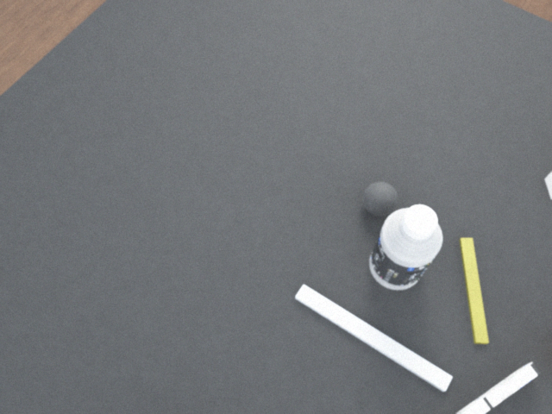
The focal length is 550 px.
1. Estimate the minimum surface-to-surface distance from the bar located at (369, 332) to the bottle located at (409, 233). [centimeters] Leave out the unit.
5.0
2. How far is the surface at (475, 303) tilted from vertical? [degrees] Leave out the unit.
89
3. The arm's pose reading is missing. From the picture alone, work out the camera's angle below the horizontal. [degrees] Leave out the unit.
64
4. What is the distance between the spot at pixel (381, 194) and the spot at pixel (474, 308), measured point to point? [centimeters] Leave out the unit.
16.0
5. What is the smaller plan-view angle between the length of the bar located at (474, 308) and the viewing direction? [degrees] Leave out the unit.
1
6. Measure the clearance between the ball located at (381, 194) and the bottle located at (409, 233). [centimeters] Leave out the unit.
2.6
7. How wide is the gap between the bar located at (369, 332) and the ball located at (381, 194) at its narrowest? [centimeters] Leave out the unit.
11.4
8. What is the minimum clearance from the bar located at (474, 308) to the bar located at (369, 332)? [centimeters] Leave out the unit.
4.7
